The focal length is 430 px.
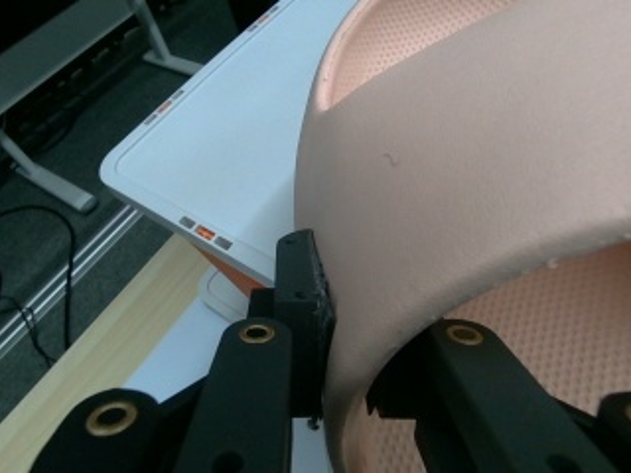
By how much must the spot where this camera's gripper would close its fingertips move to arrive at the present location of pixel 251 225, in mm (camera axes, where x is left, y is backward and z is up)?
(37, -102, 13)

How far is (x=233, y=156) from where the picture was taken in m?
0.25

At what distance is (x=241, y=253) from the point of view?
8.01 inches

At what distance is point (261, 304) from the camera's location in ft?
0.30

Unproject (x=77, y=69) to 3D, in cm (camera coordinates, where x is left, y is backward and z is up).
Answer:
(110.0, -192.2, 77.2)

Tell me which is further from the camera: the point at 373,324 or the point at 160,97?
the point at 160,97

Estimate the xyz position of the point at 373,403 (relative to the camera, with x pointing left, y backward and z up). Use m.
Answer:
(-0.011, -0.083, -0.032)

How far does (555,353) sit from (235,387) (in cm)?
12.6

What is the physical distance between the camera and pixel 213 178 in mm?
239

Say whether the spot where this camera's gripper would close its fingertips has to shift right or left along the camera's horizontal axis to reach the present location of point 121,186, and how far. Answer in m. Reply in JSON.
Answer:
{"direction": "left", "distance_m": 0.118}

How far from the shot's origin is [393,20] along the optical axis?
0.16 metres

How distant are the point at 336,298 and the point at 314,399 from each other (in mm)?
19

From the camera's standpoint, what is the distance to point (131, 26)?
1.99m

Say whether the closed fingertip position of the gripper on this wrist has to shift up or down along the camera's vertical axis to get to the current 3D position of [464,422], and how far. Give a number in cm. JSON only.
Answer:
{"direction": "down", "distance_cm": 1.8}

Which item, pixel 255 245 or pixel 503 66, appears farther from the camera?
pixel 255 245

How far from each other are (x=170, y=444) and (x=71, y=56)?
1.91 meters

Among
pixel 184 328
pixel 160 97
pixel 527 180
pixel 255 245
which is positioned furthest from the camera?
pixel 160 97

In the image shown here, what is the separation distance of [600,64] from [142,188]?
0.23 meters

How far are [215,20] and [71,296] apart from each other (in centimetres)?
149.3

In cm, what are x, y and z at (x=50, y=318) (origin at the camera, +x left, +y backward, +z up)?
(78.7, -122.8, -24.3)

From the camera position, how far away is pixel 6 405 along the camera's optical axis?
110.1cm

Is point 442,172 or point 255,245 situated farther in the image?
point 255,245

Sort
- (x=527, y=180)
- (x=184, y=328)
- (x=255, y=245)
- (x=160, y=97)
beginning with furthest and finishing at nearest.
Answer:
(x=160, y=97) > (x=184, y=328) > (x=255, y=245) > (x=527, y=180)

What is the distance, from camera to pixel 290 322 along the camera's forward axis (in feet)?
0.26

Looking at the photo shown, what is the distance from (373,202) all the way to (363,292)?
0.02 metres

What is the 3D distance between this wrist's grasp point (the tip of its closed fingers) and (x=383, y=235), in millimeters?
38

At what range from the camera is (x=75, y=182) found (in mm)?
1541
